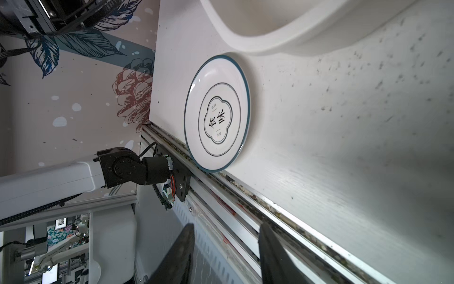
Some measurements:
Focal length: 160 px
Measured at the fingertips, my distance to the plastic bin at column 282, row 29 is 12 centimetres.
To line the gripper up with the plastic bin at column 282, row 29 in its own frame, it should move 3 centimetres to the right and 10 centimetres up.
